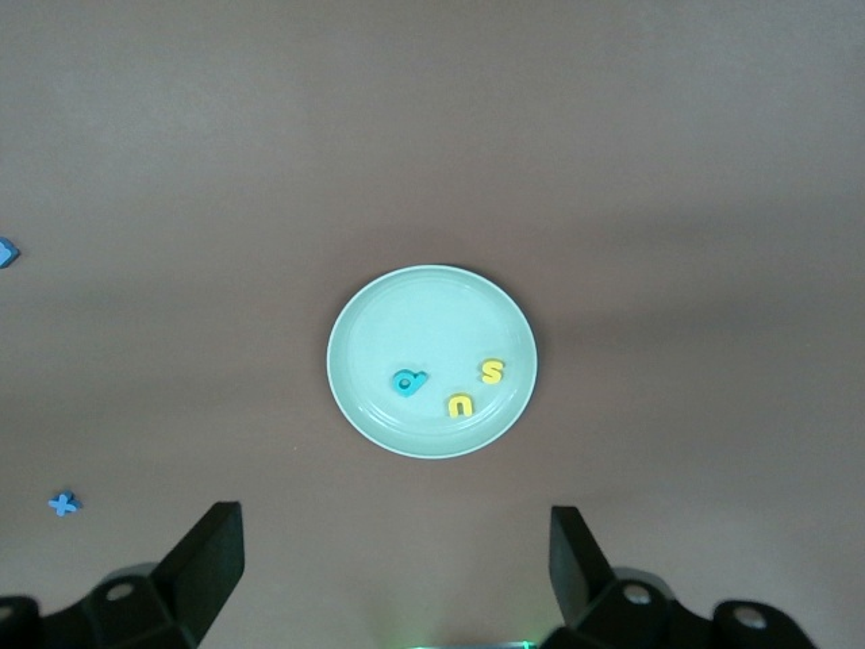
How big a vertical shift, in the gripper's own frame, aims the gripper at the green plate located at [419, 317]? 1.2 in up.
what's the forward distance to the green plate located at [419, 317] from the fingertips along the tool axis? ~13.4 in.
